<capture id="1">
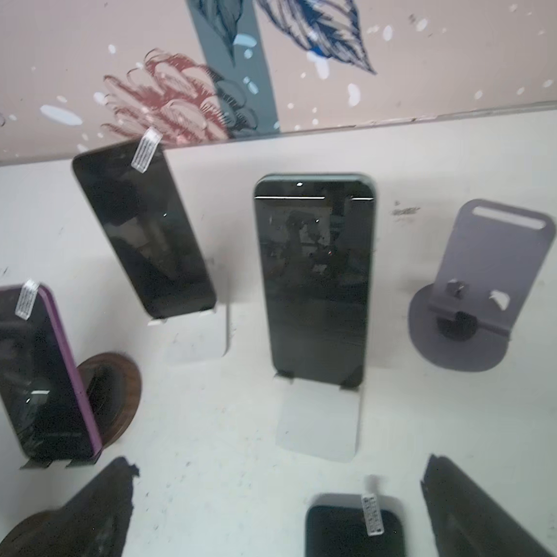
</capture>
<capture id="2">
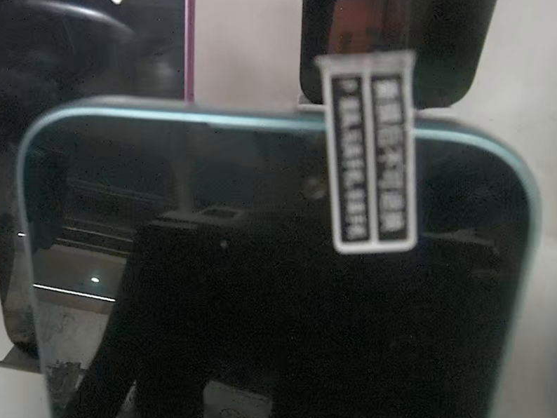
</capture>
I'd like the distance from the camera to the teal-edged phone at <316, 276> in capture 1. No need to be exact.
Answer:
21 cm
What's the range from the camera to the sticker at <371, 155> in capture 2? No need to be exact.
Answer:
6 cm
